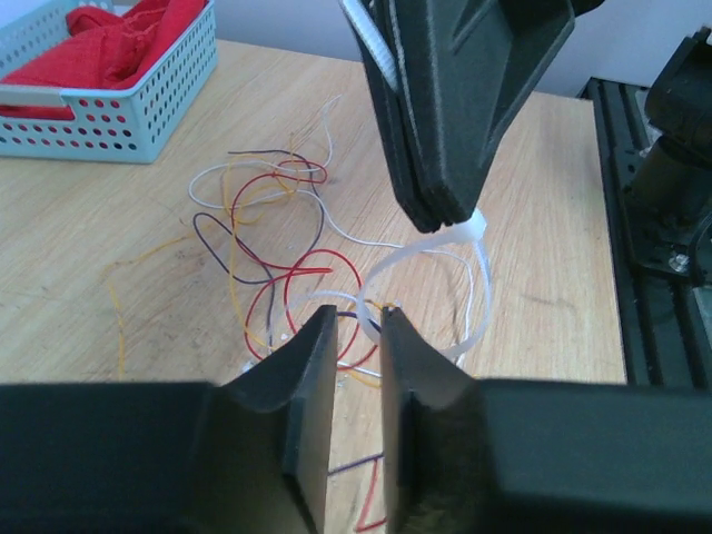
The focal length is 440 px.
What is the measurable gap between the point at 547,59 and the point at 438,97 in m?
0.050

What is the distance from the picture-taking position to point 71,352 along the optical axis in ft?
0.975

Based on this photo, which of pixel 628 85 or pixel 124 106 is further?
pixel 628 85

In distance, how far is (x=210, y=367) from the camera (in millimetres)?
294

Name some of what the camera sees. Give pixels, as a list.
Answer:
- wires [266, 266]
- white zip tie [436, 292]

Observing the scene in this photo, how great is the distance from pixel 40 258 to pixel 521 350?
39.0 centimetres

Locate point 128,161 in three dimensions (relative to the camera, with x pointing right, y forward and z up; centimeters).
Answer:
(-23.9, 45.2, 11.1)

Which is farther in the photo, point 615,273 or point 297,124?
point 297,124

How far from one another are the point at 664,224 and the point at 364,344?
1.000 feet

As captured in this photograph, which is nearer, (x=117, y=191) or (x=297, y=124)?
(x=117, y=191)

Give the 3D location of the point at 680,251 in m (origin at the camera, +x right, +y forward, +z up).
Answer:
(0.281, 0.374, 0.014)

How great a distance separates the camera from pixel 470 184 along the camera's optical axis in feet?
0.300

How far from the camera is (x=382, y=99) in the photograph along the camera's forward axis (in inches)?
3.63

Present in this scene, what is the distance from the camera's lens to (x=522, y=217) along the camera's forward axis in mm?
418

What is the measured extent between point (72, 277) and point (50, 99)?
0.580 ft

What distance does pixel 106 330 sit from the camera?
12.23 inches

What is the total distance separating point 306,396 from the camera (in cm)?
7.1

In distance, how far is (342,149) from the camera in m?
0.490
